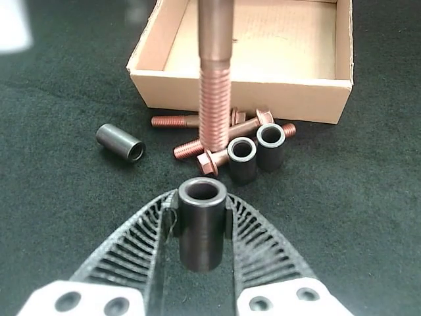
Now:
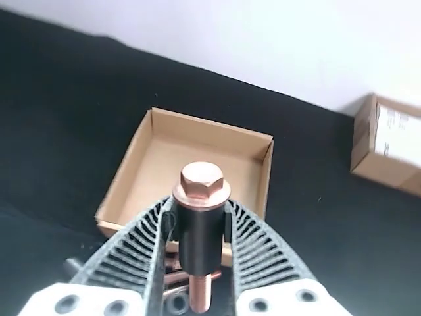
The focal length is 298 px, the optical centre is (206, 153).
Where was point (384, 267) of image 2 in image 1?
out of view
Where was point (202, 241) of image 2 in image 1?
moved
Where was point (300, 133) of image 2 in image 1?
out of view
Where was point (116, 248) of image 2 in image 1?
on the gripper
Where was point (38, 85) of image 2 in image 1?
out of view
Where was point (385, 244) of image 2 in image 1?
out of view
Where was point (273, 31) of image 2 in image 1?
out of view
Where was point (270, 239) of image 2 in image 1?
on the gripper
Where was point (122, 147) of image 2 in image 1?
hidden
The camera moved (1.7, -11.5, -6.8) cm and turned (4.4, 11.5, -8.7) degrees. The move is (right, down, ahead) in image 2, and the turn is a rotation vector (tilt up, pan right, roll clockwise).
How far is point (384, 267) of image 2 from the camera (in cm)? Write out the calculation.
Same point in image 1: out of view, so can't triangulate
Depth ≈ 33.2 cm
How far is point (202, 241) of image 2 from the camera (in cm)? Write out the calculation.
Same point in image 1: it moved, so can't triangulate
Depth ≈ 12.2 cm
